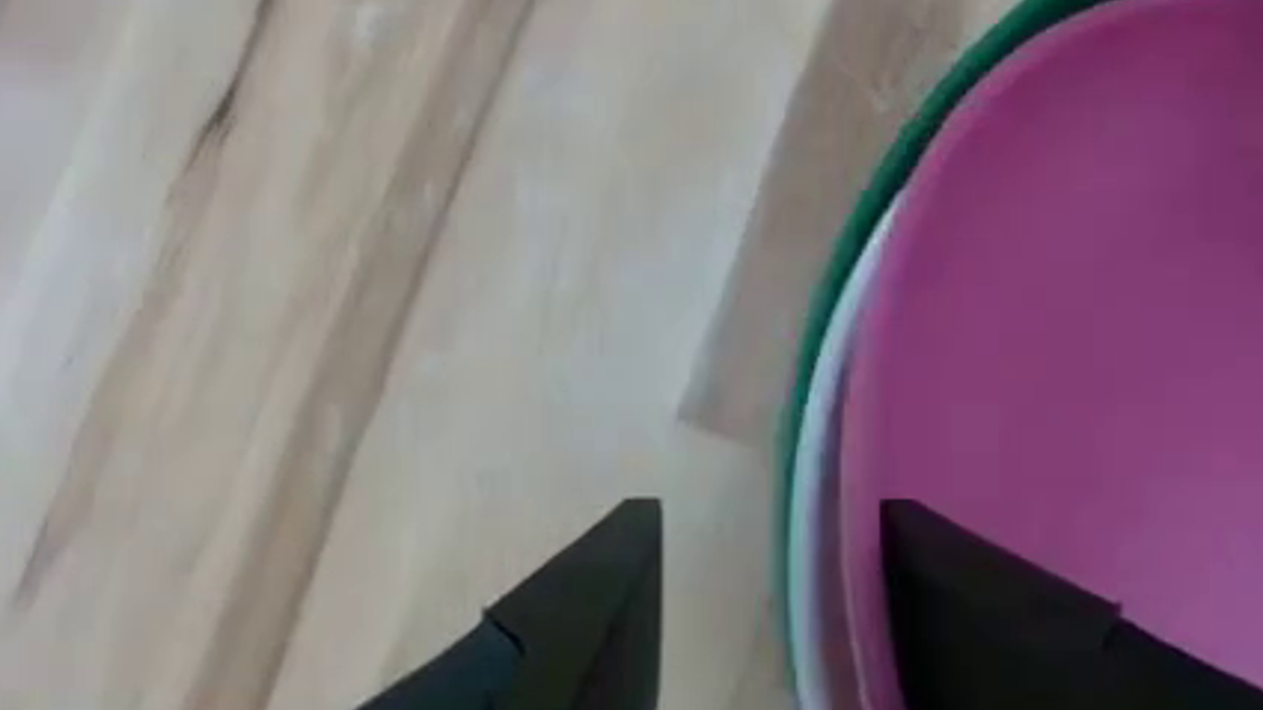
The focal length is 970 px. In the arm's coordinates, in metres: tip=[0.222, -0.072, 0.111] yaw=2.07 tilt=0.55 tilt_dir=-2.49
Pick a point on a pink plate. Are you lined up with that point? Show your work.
Pink plate: pixel (1237, 352)
Going straight down, the gripper lands at: (768, 555)
Gap right in the image ≈ 0.073 m
Gap up in the image ≈ 0.028 m
Image right, in the arm's axes = (cos(yaw), sin(yaw)) = (cos(2.07), sin(2.07)) = (-0.479, 0.878)
Image up, in the arm's axes = (-sin(yaw), cos(yaw)) = (-0.878, -0.479)
Move = gap right × image right + gap up × image up = 0.073 × (-0.479, 0.878) + 0.028 × (-0.878, -0.479) = (-0.060, 0.051) m
Target = tip + move = (0.222, -0.072) + (-0.060, 0.051) = (0.162, -0.021) m
Distance to move = √((-0.060)² + 0.051²) = 0.079 m
Lined up (within 0.02 m)? 0.079 ≥ 0.02, so no
